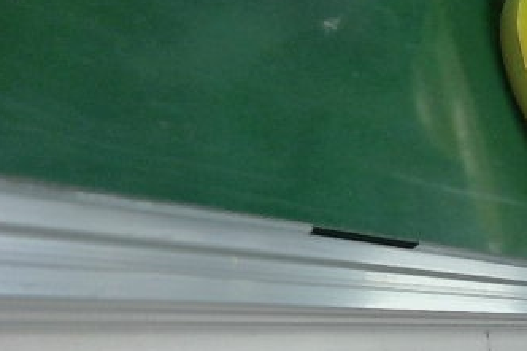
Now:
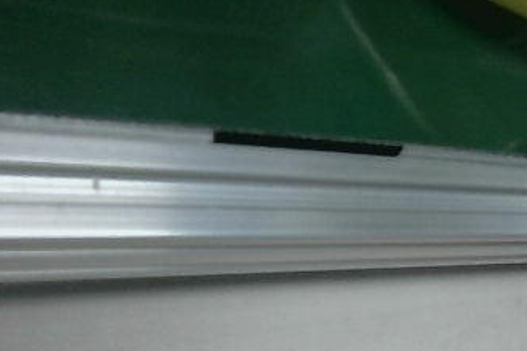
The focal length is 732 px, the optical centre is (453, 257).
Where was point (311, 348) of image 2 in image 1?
out of view
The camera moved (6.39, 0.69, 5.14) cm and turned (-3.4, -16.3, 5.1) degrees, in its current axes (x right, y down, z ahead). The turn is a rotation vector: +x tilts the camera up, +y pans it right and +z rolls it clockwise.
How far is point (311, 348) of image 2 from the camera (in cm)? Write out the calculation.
Same point in image 1: out of view, so can't triangulate
Depth ≈ 37.4 cm
